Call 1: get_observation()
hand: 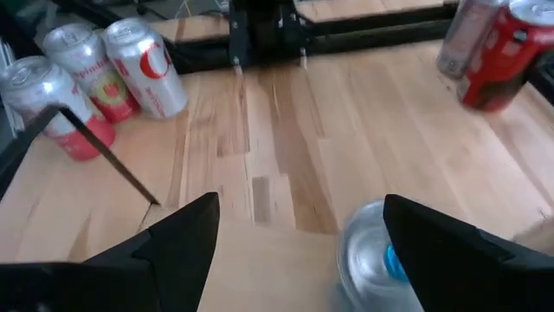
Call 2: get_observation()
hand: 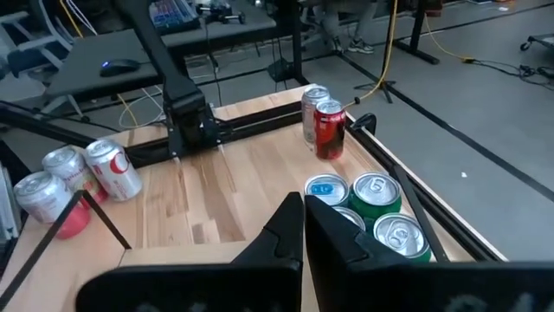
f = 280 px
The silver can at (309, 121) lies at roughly 647 millimeters from the camera.
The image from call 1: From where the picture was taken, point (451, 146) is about 347 millimeters away.
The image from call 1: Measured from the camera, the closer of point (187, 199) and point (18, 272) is point (18, 272).
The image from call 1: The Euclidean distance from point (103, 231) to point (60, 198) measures 86 millimeters.
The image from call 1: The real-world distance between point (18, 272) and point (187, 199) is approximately 308 millimeters.
